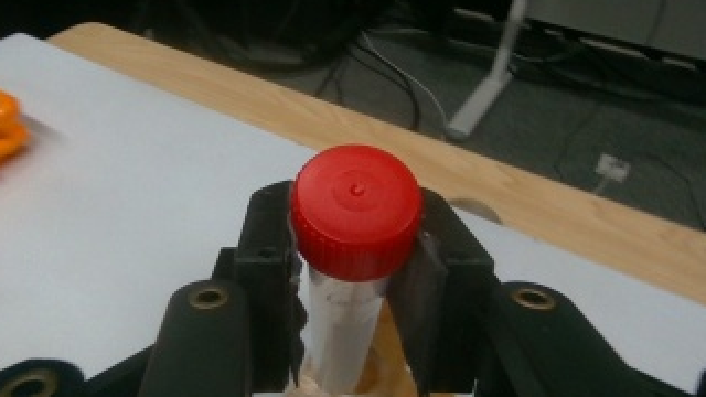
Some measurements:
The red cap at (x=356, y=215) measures 0.02 m across.
